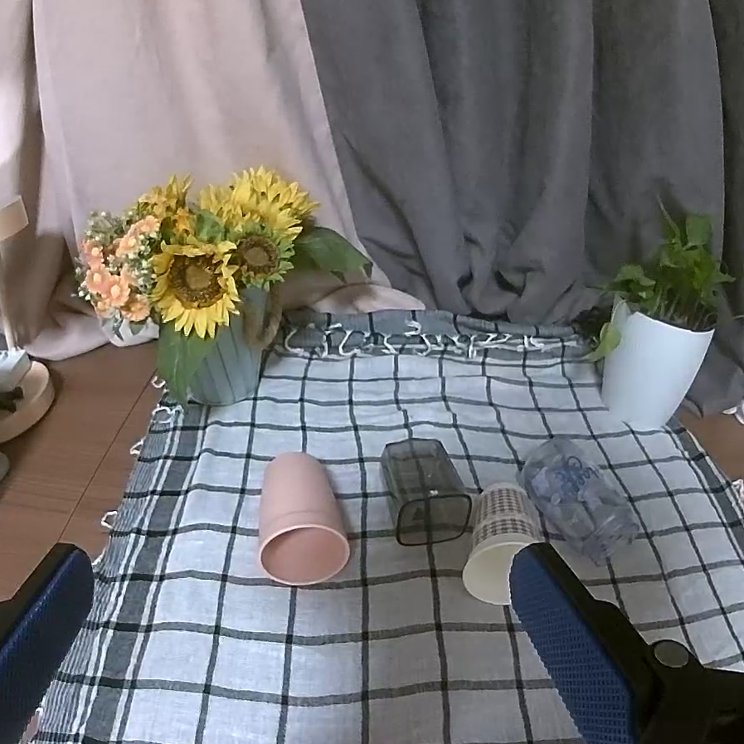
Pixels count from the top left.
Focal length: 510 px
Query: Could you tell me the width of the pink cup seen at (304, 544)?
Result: That'd be about 2.6 inches.
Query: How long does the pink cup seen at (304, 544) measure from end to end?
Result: Somewhere around 4.6 inches.
